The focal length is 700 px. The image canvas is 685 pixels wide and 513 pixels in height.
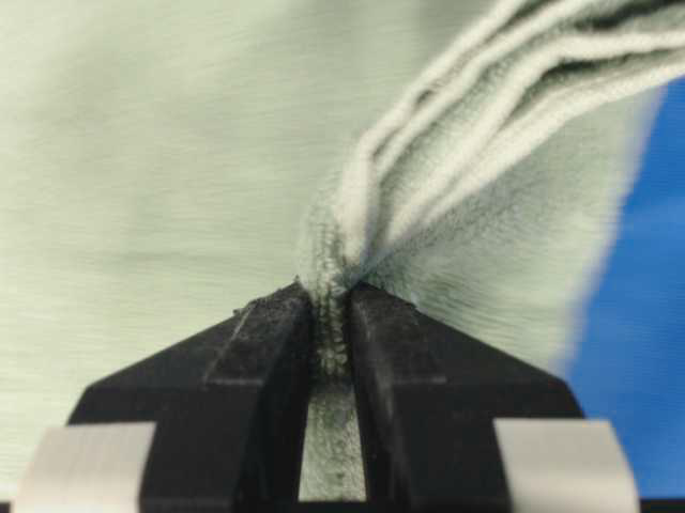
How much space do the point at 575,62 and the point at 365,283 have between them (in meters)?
0.071

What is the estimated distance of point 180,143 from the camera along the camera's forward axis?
0.747ft

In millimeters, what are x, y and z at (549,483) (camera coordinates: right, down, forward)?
(24, 24, 78)

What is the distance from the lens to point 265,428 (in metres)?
0.093

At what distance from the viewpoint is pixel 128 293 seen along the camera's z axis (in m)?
0.228

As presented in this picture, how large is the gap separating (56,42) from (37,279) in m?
0.080

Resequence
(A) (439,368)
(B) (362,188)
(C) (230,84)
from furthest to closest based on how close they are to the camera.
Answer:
(C) (230,84), (B) (362,188), (A) (439,368)

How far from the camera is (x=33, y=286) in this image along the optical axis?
232 millimetres

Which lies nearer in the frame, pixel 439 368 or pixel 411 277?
pixel 439 368

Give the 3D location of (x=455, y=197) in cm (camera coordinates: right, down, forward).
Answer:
(2.7, -1.6, 16.0)

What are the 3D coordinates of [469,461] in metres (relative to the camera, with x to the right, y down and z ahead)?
(0.015, 0.022, 0.078)

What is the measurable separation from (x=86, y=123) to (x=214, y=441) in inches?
7.14

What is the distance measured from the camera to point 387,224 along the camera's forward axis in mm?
154

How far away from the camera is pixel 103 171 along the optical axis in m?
0.230

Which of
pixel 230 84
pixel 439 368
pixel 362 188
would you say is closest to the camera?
pixel 439 368

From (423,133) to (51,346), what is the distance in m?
0.147

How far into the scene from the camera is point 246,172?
0.734 feet

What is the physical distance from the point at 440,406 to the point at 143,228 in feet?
0.540

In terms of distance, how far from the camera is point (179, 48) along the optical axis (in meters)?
0.227

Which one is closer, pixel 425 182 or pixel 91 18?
pixel 425 182

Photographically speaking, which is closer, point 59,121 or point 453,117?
point 453,117

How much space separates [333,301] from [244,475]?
62mm

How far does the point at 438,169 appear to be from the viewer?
15.6cm
